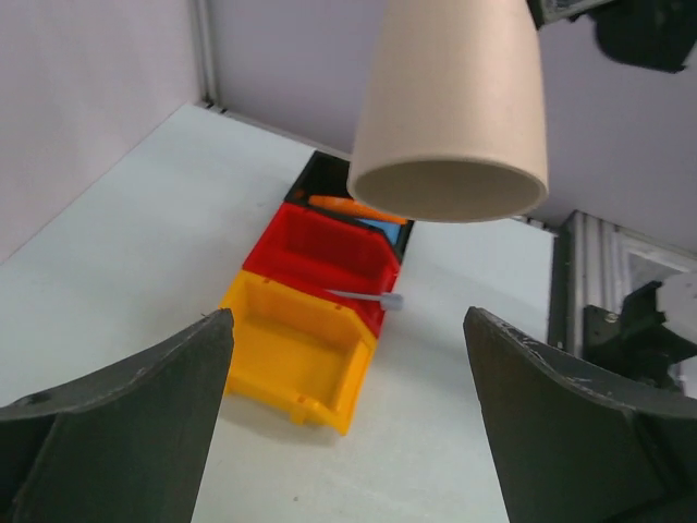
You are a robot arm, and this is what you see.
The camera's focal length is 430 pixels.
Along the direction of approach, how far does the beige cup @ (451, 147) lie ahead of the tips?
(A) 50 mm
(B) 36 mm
(B) 36 mm
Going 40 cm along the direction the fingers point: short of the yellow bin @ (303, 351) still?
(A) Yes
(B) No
(B) No
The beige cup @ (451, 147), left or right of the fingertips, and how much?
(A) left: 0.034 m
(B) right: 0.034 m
(B) right: 0.034 m
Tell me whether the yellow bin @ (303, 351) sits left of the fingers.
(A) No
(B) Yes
(B) Yes
